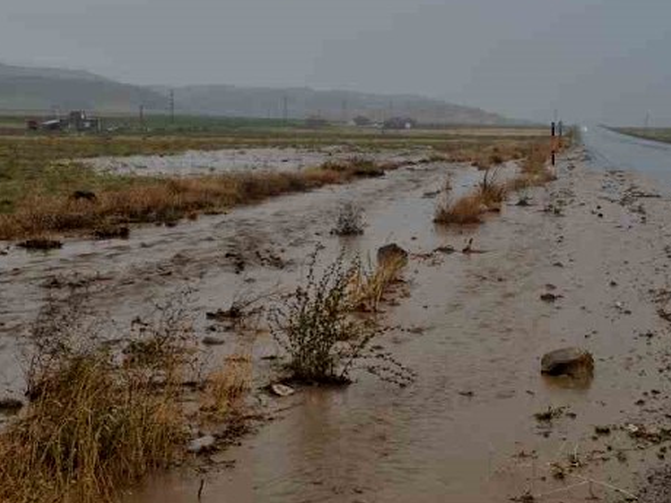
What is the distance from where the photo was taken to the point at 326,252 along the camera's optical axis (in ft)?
49.3

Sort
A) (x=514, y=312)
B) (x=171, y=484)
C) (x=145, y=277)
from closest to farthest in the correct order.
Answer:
(x=171, y=484), (x=514, y=312), (x=145, y=277)

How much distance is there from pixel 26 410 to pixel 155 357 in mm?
1300

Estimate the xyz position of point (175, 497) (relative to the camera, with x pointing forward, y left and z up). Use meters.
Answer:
(4.95, 0.83, -1.31)

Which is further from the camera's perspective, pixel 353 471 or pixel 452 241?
pixel 452 241

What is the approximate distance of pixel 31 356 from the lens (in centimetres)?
818

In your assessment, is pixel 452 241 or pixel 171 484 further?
pixel 452 241

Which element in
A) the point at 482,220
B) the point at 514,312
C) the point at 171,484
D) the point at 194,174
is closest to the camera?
the point at 171,484

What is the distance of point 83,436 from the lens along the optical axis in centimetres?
500

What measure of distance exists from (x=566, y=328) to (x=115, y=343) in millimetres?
4262

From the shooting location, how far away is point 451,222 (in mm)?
18388

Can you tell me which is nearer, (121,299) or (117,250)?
(121,299)

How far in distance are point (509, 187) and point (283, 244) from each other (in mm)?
13243

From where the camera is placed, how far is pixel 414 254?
14498 mm

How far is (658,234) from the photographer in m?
16.0

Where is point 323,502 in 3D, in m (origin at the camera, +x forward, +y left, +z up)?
(4.80, 0.05, -1.32)

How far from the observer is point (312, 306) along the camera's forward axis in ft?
26.0

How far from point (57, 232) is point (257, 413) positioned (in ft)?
36.5

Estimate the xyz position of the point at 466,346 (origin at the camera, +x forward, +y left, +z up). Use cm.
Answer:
(827, -121, -88)

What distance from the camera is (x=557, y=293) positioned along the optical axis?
10682 millimetres

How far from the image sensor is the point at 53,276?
12432 mm

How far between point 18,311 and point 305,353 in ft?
14.6

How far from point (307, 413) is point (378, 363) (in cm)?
143
